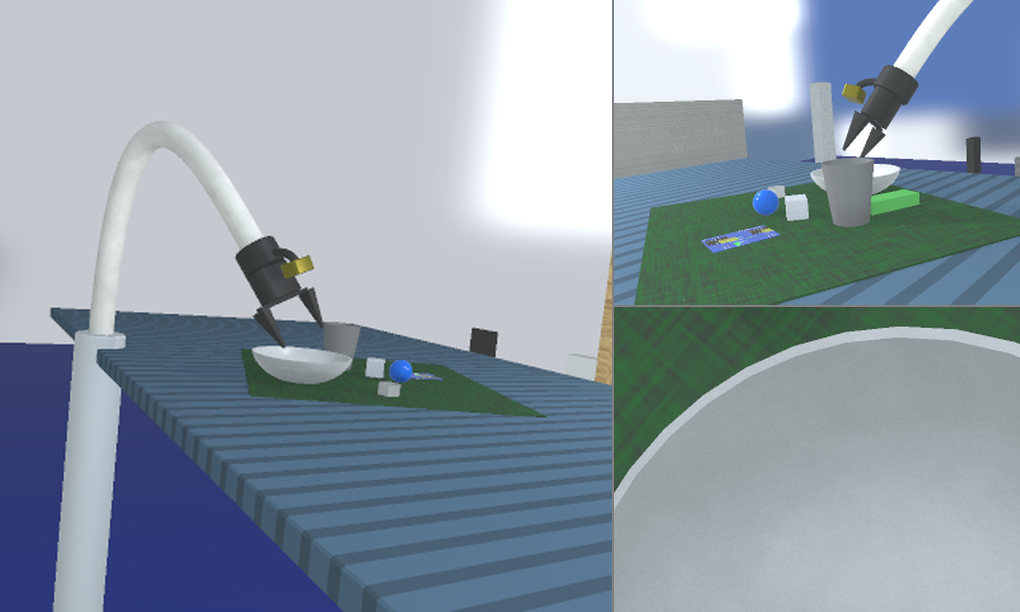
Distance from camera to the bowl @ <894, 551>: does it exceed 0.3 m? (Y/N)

N.

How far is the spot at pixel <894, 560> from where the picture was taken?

Somewhere near 0.16 m.

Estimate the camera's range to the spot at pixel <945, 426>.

Roughly 0.15 m.

